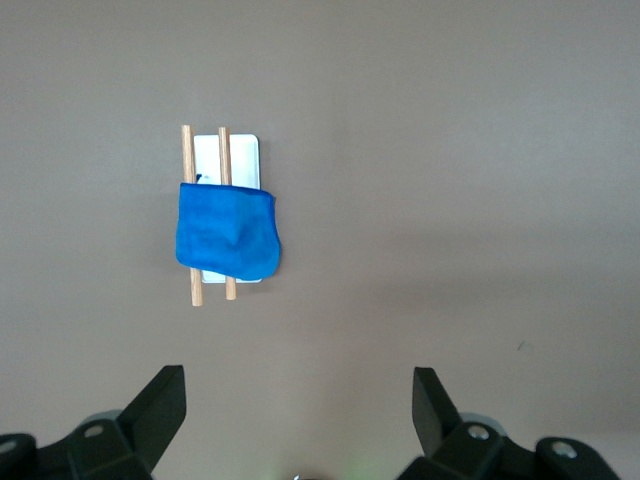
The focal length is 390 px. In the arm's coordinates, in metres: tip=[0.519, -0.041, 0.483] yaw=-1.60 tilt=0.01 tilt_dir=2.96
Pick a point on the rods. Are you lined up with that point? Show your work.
Rods: pixel (191, 150)
Spot straight below the gripper: (318, 251)
Gap right in the picture ≈ -0.159 m
Gap up in the picture ≈ 0.151 m
Picture right, in the arm's axes = (cos(yaw), sin(yaw)) = (cos(-1.60), sin(-1.60)) = (-0.029, -1.000)
Picture up, in the arm's axes = (-sin(yaw), cos(yaw)) = (1.000, -0.029)
Move = gap right · picture right + gap up · picture up = -0.159 · (-0.029, -1.000) + 0.151 · (1.000, -0.029) = (0.156, 0.155) m
Goal = tip + move = (0.519, -0.041) + (0.156, 0.155) = (0.675, 0.114) m
Length of the move = √(0.156² + 0.155²) = 0.220 m
Lined up (within 0.02 m)? 0.220 ≥ 0.02, so no
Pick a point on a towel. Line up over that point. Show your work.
Towel: pixel (227, 233)
Spot straight below the gripper: (318, 251)
Gap right in the picture ≈ -0.123 m
Gap up in the picture ≈ 0.040 m
Picture right, in the arm's axes = (cos(yaw), sin(yaw)) = (cos(-1.60), sin(-1.60)) = (-0.029, -1.000)
Picture up, in the arm's axes = (-sin(yaw), cos(yaw)) = (1.000, -0.029)
Move = gap right · picture right + gap up · picture up = -0.123 · (-0.029, -1.000) + 0.040 · (1.000, -0.029) = (0.044, 0.122) m
Goal = tip + move = (0.519, -0.041) + (0.044, 0.122) = (0.563, 0.081) m
Length of the move = √(0.044² + 0.122²) = 0.130 m
Lined up before the move (within 0.02 m)? 0.130 ≥ 0.02, so no
